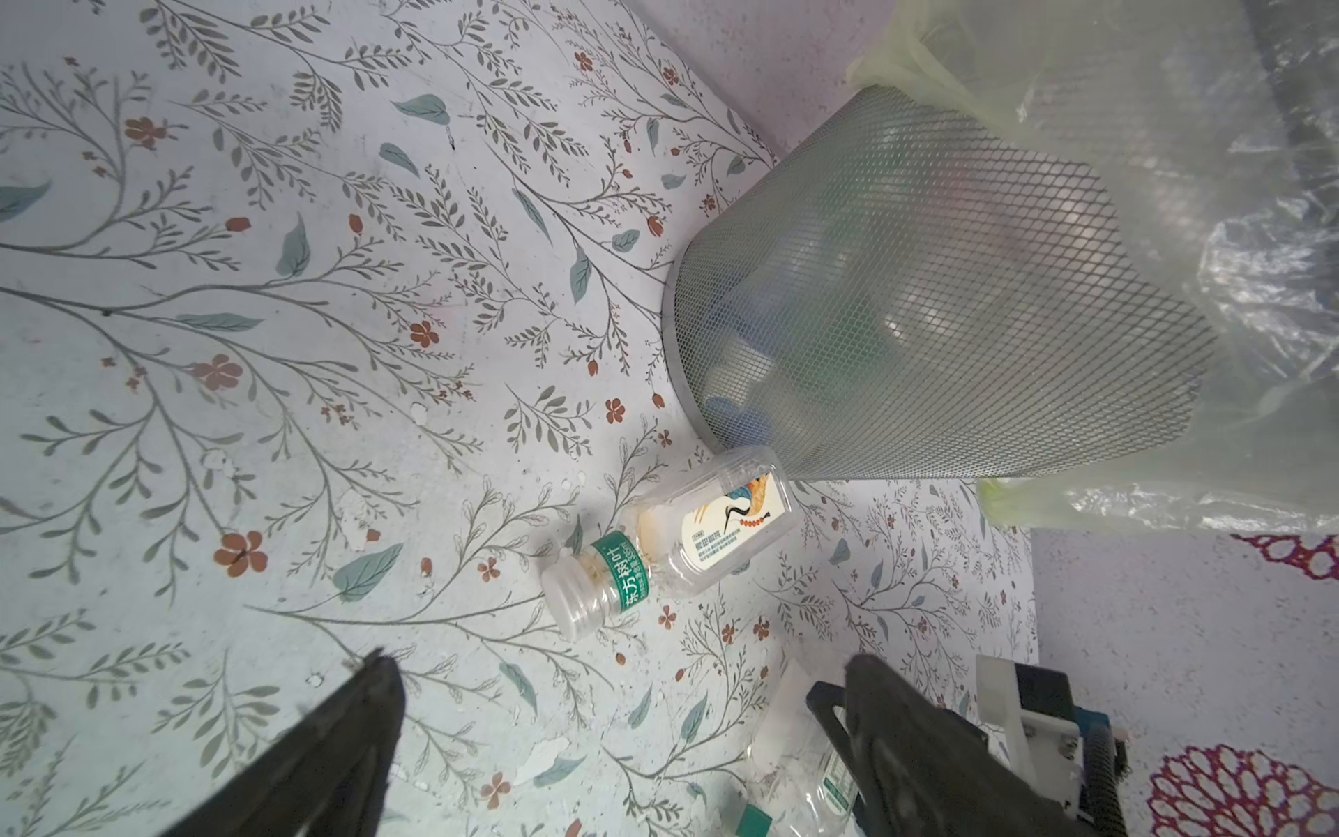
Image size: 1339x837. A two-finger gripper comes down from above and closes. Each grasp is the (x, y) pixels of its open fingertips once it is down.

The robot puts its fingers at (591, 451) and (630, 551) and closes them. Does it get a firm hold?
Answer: No

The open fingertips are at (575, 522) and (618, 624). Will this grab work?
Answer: Yes

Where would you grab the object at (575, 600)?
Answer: [[566, 529], [602, 632]]

